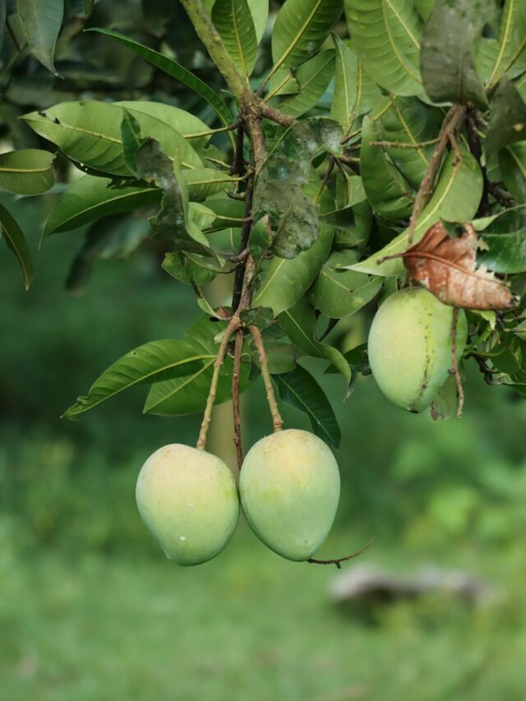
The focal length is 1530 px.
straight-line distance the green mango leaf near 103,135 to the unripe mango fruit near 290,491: 312 mm
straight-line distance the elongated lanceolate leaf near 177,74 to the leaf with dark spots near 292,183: 193 mm
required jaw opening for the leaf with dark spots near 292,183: 48 mm
